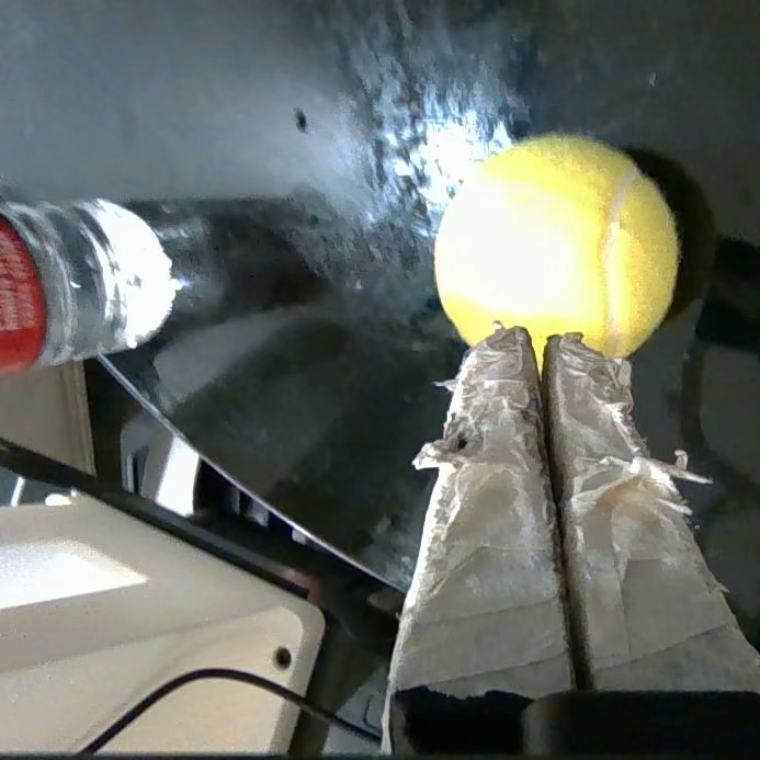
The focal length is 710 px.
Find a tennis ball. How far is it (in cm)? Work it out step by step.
Pixel: (557, 234)
Edges: (434, 243), (680, 247)
Size in pixels = √((680 - 434)² + (247 - 243)²) = 246 px
Real size ≈ 6.6 cm
Distance = focal length × real size / size in pixels = 710 × 6.6 / 246 = 19.0 cm
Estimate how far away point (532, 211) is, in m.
0.179
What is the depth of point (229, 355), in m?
0.313
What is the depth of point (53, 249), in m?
0.269
